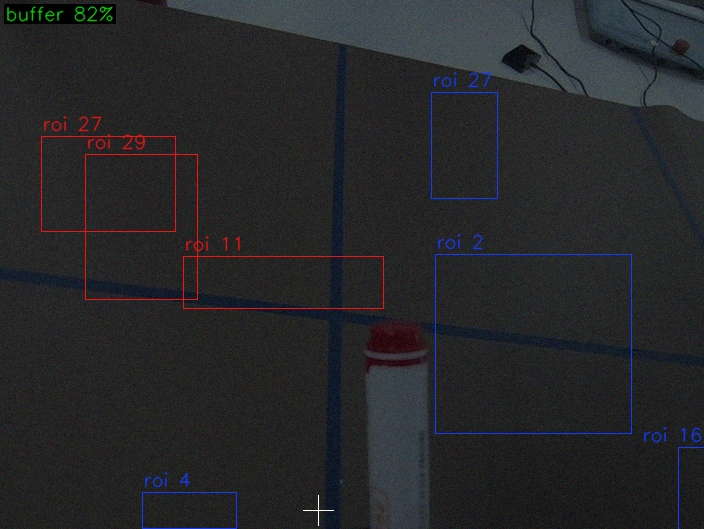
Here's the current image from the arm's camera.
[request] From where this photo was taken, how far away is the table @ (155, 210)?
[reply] 492 mm
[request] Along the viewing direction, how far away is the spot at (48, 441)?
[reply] 357 mm
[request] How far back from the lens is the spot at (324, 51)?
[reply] 709 mm
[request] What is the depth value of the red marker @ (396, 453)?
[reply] 162 mm
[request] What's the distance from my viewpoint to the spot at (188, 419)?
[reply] 385 mm
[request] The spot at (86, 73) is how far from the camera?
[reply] 587 mm
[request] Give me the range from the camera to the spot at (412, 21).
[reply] 1004 mm
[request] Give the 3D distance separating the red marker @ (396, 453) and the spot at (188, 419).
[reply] 260 mm
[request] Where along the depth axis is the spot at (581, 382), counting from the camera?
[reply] 472 mm
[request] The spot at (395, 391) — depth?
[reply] 159 mm
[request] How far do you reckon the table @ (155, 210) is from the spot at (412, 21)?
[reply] 703 mm
